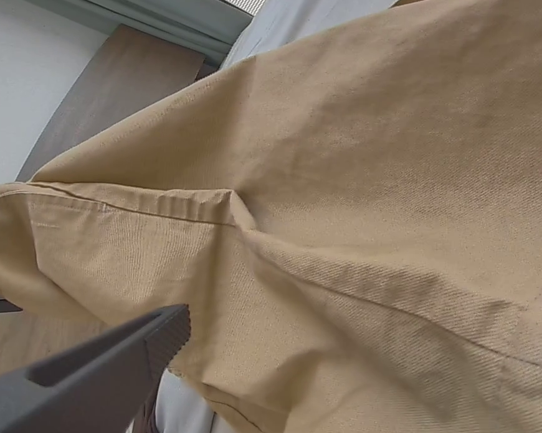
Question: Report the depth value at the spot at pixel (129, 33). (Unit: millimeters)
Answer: Depth: 1157 mm.

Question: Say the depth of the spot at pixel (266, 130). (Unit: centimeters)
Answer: 17.5 cm, roughly.

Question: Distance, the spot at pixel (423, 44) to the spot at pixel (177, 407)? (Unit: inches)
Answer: The distance is about 17.0 in.

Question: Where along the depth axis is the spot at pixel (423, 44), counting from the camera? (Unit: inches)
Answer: I'd say 3.9 in.

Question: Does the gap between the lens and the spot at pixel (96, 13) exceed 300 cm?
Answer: Nope.

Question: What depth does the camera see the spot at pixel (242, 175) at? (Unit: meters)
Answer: 0.188 m.

